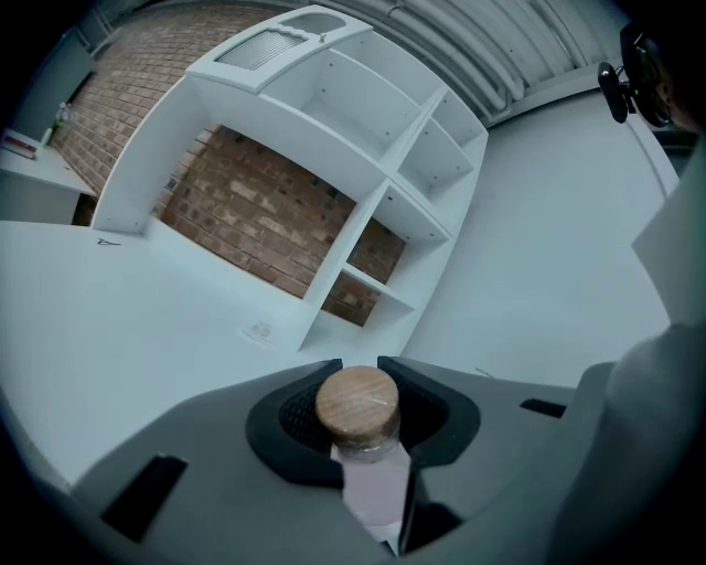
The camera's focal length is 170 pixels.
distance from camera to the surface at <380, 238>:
72.7 cm
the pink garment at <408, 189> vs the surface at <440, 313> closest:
pink garment not found
